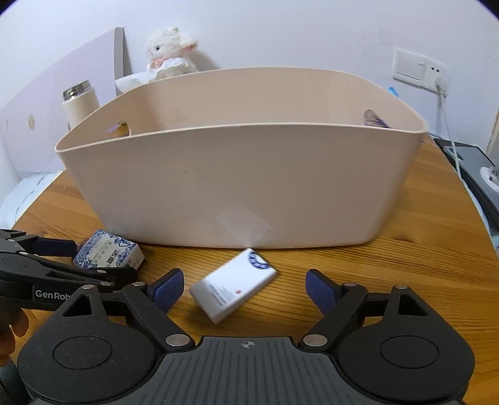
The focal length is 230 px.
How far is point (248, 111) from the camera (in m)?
0.29
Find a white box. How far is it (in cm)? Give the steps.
Location: (233, 285)
Opposite edges: (201, 308), (263, 258)
Span in the image = sqrt((263 - 201)^2 + (308 - 258)^2) = 80 px
Actual span ≈ 5.9 cm
Depth = focal length * actual span / span in the image = 230 * 5.9 / 80 = 17.0 cm
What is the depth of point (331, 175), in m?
0.13
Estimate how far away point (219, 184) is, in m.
0.14
